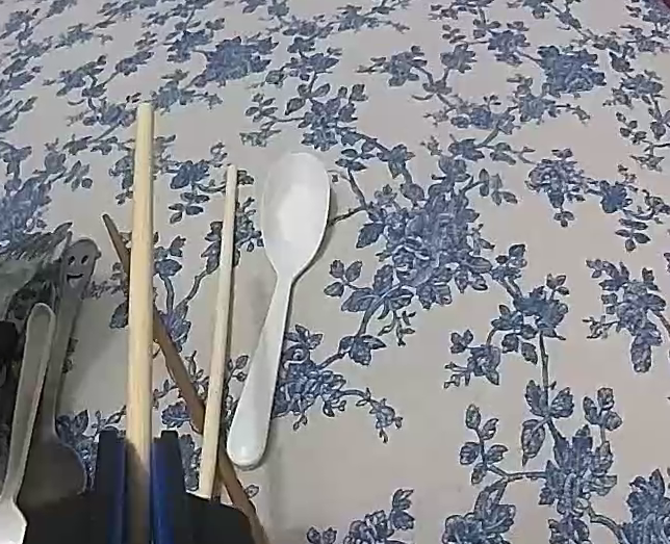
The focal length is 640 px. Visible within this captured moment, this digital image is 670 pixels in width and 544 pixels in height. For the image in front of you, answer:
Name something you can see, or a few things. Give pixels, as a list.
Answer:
- pale bamboo chopstick [142,261]

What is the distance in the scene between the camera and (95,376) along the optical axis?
0.252 m

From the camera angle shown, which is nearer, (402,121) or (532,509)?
(532,509)

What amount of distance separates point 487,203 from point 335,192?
0.078m

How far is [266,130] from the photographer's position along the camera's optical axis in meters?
0.365

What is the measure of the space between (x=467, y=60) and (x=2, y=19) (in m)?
0.438

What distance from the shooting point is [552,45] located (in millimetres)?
427

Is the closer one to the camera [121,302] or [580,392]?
[580,392]

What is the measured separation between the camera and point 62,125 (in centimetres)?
38.5

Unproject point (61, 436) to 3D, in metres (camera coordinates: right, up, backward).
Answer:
(-0.106, -0.066, -0.232)

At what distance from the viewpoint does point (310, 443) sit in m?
0.232

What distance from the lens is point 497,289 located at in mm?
279

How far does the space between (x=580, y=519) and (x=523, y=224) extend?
0.146 m

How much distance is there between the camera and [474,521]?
211 millimetres

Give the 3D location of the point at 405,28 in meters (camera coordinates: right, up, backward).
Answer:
(0.060, 0.175, -0.446)

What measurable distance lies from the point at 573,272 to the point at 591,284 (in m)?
0.010

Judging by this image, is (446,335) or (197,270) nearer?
(446,335)

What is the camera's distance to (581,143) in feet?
1.150
